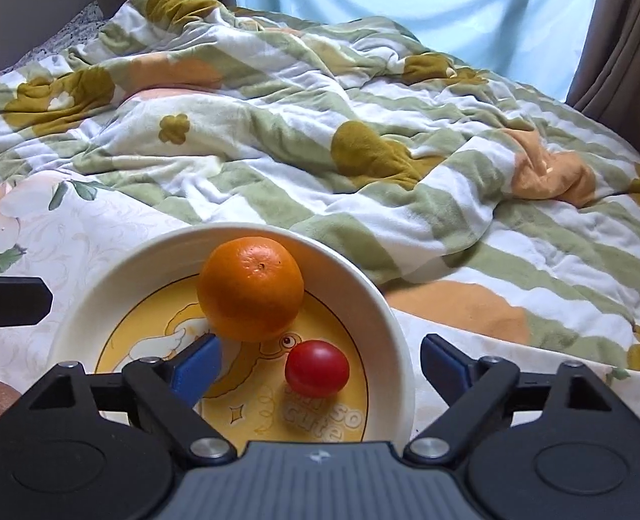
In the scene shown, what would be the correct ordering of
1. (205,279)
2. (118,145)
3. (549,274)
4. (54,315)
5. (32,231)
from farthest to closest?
1. (118,145)
2. (549,274)
3. (32,231)
4. (54,315)
5. (205,279)

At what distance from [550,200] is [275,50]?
64.2 centimetres

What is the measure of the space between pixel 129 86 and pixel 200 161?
36.7cm

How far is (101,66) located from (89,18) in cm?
55.7

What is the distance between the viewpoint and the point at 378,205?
1.582 ft

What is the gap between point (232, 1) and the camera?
1157 mm

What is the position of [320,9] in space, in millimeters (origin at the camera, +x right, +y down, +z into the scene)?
(2, -942, 1183)

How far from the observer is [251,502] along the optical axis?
45 millimetres

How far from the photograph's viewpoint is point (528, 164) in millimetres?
586

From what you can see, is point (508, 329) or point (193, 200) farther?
point (193, 200)

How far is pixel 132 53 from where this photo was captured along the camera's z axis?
2.643 ft

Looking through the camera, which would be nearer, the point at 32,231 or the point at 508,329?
the point at 32,231

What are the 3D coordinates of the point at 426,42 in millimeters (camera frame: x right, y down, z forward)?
(374, -759, 1118)

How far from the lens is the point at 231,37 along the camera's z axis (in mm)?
696

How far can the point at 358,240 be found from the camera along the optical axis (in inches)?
16.85

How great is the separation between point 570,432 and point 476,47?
1.346 metres

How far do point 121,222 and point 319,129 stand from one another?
399 mm

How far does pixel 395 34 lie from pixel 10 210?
3.339ft

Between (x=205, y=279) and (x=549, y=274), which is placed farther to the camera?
(x=549, y=274)

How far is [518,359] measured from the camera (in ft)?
0.734

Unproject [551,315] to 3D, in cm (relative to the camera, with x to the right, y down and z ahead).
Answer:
(28.4, 6.9, 39.3)

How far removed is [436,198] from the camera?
1.540ft

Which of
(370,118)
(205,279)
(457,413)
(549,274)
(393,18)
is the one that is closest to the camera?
(457,413)
